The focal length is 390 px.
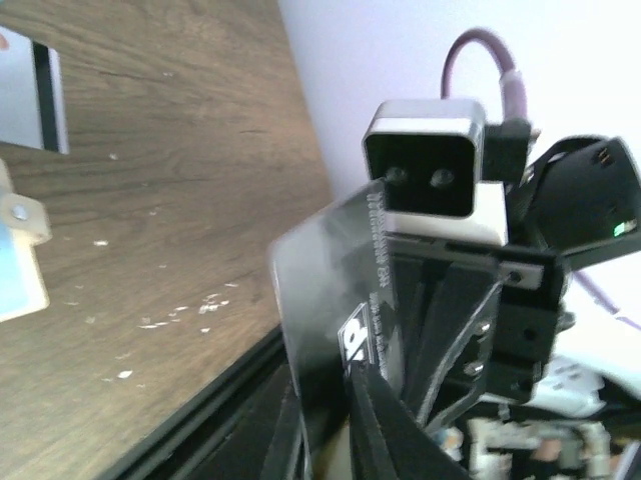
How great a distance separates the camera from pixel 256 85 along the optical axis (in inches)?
22.41

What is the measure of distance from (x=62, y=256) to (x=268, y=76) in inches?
17.22

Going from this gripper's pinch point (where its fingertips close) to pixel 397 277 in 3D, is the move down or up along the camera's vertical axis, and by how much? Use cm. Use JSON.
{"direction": "up", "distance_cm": 2.0}

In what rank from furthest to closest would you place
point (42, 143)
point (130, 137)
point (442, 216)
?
1. point (130, 137)
2. point (42, 143)
3. point (442, 216)

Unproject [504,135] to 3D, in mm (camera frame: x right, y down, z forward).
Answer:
(63, -38, 137)

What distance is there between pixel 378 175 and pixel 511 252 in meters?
0.07

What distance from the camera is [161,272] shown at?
357 mm

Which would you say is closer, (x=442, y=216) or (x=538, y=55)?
(x=442, y=216)

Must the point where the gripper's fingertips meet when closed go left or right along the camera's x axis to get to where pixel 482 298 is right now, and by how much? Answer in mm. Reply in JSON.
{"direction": "right", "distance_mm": 59}

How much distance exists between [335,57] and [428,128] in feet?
2.21

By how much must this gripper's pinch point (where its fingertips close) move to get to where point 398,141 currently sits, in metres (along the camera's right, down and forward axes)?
(0.026, -0.072, 0.049)

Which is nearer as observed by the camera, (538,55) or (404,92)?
(538,55)

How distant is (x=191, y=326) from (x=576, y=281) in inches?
13.36

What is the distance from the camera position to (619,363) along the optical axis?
0.33 m

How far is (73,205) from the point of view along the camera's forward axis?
0.967 ft

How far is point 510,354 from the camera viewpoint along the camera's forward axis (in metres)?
0.18

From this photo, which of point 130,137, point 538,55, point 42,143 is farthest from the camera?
point 538,55

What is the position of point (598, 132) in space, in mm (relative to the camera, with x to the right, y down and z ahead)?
(424, -172, 601)

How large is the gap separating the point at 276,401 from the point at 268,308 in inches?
16.91

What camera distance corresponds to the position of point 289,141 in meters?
0.63

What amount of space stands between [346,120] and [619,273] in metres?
0.53

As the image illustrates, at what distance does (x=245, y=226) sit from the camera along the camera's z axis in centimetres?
48.1

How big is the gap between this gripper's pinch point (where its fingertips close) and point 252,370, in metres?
0.37

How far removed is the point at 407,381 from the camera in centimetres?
13.1

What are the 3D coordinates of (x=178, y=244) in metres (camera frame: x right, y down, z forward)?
(-0.142, 0.001, 0.381)

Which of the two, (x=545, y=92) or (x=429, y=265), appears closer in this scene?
(x=429, y=265)

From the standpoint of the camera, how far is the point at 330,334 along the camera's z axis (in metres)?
0.09
